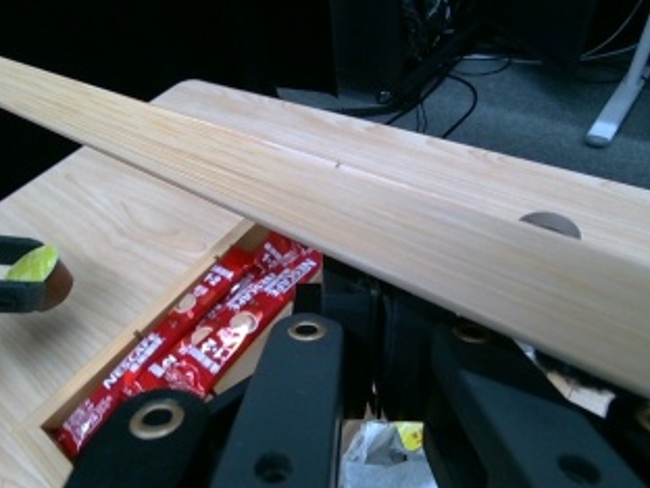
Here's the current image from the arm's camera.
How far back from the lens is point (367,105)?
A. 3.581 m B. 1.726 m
B. 1.726 m
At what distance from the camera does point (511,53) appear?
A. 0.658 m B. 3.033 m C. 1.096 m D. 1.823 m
D. 1.823 m
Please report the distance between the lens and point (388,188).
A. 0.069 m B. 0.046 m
A. 0.069 m
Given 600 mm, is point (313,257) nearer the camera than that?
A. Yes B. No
A. Yes
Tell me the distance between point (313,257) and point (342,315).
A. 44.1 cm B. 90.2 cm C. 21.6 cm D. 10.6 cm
C. 21.6 cm
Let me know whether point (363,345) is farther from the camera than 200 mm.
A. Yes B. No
B. No
